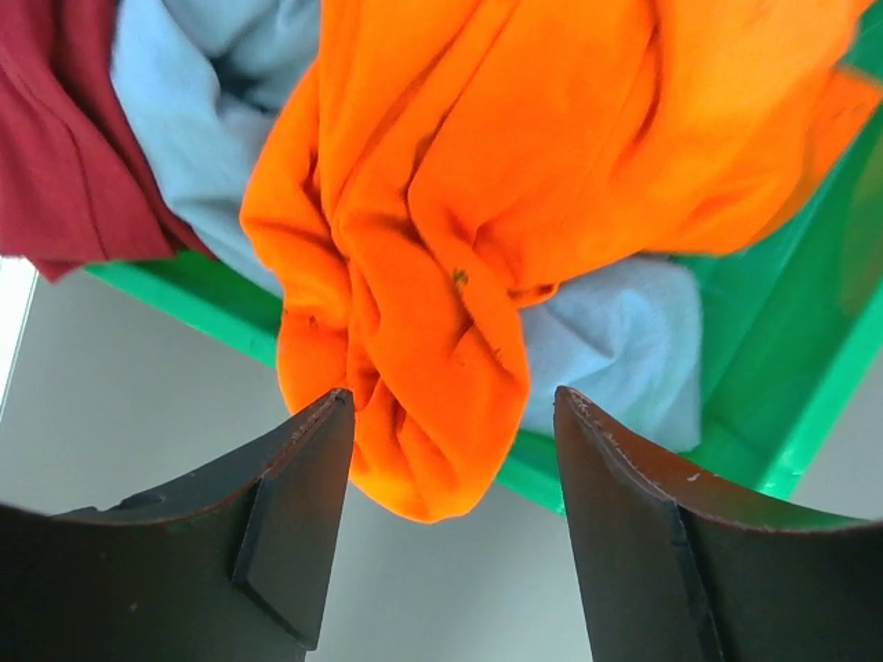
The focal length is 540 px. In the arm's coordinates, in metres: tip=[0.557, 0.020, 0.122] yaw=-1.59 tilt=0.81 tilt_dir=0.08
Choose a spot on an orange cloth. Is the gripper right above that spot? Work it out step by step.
Orange cloth: pixel (467, 155)
Where the gripper would land: (460, 387)
Error right in the picture: about 0.003 m
Error up in the picture: about 0.071 m
Picture right, in the arm's axes = (cos(yaw), sin(yaw)) = (cos(-1.59), sin(-1.59)) = (-0.019, -1.000)
Picture up, in the arm's axes = (-sin(yaw), cos(yaw)) = (1.000, -0.019)
Move = error right * picture right + error up * picture up = 0.003 * (-0.019, -1.000) + 0.071 * (1.000, -0.019) = (0.071, -0.004) m
Target = tip + move = (0.557, 0.020) + (0.071, -0.004) = (0.628, 0.016) m
Length of the move = sqrt(0.071^2 + (-0.004)^2) = 0.071 m
Lined up (within 0.02 m)? 0.071 >= 0.02, so no
